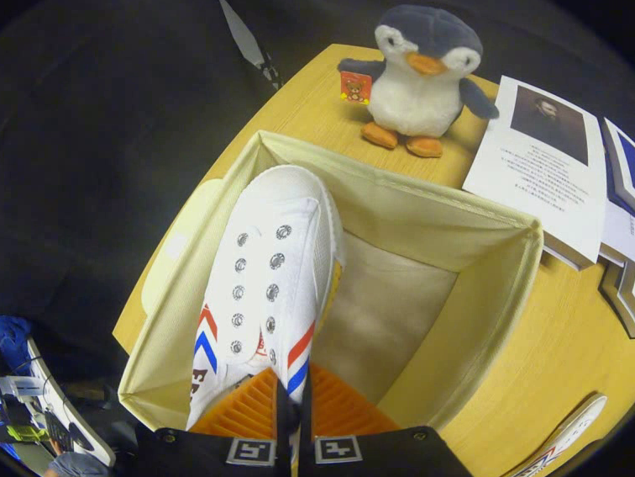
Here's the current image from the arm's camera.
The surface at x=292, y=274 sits 5.2 inches from the camera.
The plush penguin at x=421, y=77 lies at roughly 8.8 inches from the camera.
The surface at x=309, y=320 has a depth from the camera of 4.8 inches.
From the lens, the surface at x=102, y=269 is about 27.1 inches away.
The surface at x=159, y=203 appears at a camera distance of 30.5 inches.
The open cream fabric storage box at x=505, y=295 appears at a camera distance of 5.2 inches.
